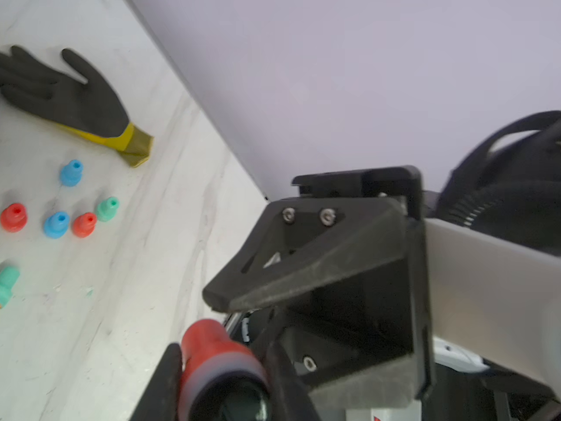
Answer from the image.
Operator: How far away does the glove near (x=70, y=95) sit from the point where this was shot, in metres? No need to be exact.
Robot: Somewhere near 0.38 m.
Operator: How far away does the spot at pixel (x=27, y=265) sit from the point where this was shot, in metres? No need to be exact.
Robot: Somewhere near 0.30 m.
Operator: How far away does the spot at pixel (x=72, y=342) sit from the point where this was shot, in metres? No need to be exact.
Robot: Somewhere near 0.31 m.
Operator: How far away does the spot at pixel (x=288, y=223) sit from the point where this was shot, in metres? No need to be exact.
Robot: Somewhere near 0.15 m.
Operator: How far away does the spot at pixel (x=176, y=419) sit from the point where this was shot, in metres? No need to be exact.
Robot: Somewhere near 0.07 m.
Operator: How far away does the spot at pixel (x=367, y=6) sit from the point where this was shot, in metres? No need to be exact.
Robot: Somewhere near 0.50 m.
